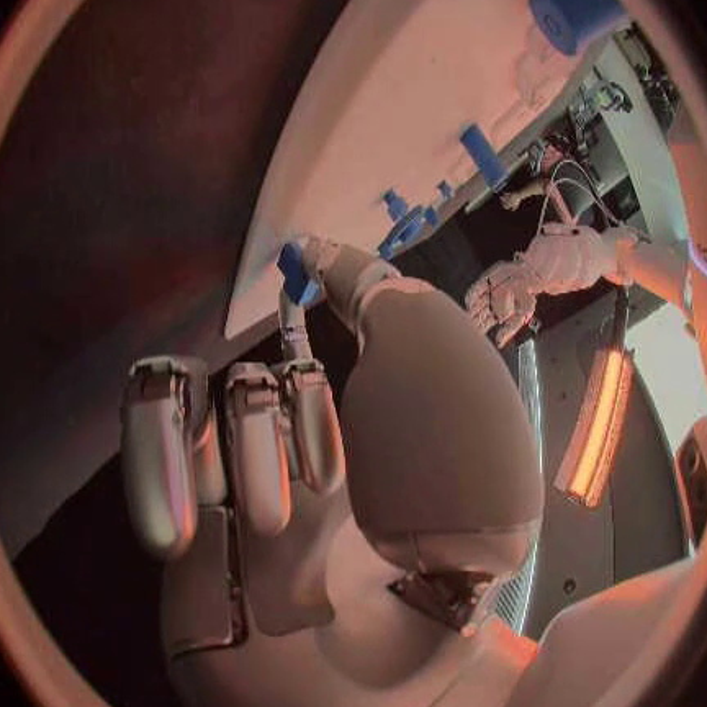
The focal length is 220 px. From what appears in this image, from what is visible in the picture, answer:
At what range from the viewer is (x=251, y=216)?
0.088m

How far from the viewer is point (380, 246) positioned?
291mm

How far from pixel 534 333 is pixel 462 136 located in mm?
3257

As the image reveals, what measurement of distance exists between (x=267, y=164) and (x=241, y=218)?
0.081 ft

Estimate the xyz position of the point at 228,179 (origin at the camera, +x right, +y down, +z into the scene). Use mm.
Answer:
(-46, -51, 63)

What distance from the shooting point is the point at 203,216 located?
68mm

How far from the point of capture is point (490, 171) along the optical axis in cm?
11.1

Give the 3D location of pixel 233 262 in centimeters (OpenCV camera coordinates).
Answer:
(-6.6, -4.0, 10.7)

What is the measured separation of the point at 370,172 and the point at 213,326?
0.458 ft

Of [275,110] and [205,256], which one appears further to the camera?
[205,256]

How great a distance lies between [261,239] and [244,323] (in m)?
0.096

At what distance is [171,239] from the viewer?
63mm

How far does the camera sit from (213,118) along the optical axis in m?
0.041

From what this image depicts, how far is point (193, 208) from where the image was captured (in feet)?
0.201

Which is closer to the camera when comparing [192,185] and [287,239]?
[192,185]

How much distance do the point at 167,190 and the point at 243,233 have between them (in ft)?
0.153

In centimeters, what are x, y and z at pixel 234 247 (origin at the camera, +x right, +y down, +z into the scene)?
(-6.1, -4.3, 9.8)

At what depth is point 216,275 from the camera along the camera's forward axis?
0.343 feet

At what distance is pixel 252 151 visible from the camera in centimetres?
6.0

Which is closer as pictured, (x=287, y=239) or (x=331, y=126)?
(x=331, y=126)

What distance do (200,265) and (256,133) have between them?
5.9 centimetres
